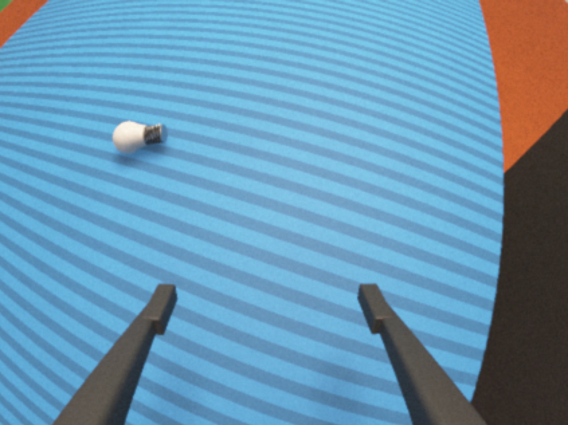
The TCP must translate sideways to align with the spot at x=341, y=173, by 42 mm to the right.
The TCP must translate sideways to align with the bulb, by 77 mm to the left.
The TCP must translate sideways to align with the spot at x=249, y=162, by 10 mm to the left.
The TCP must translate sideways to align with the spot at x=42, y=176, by 165 mm to the left.
